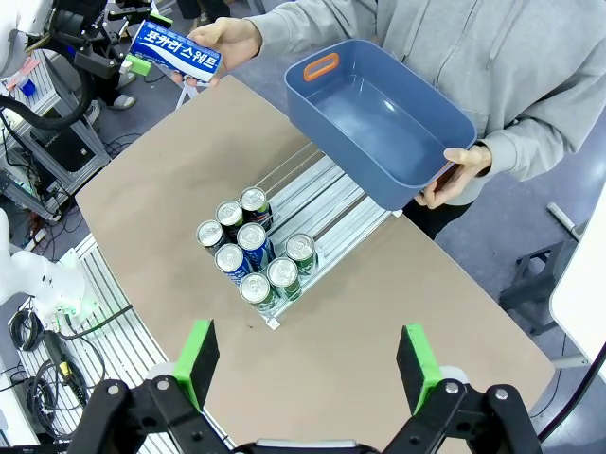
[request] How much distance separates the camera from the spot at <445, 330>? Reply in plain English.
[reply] The spot at <445, 330> sits 64.0 cm from the camera.
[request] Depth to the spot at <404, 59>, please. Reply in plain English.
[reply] The distance from the camera to the spot at <404, 59> is 54.7 cm.
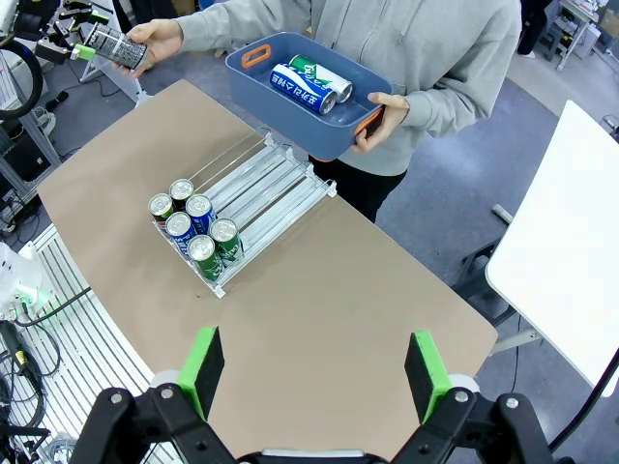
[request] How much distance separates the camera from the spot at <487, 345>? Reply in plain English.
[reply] The spot at <487, 345> sits 71.1 cm from the camera.
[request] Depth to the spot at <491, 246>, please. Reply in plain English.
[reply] The distance from the camera to the spot at <491, 246> is 159.2 cm.
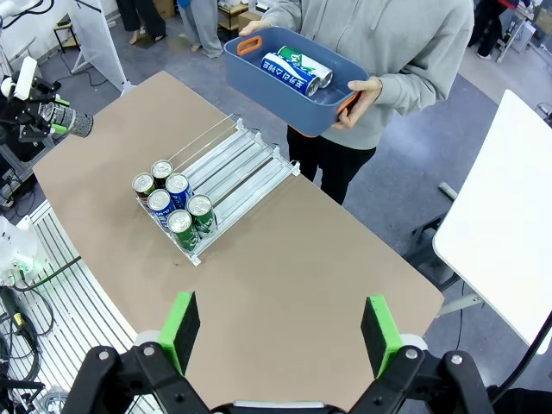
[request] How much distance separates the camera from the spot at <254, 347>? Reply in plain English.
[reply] The spot at <254, 347> sits 65.2 cm from the camera.
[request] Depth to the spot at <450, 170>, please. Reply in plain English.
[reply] The distance from the camera to the spot at <450, 170> is 201.2 cm.
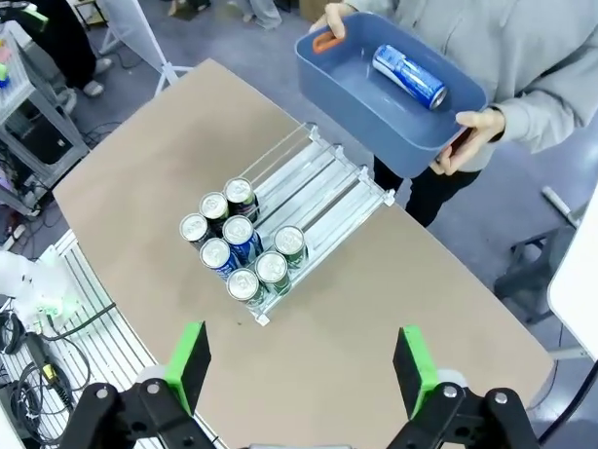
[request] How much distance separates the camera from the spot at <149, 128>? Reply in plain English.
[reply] The spot at <149, 128> sits 84.7 cm from the camera.
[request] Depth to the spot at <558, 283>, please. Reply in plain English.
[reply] The distance from the camera to the spot at <558, 283> is 65.2 cm.
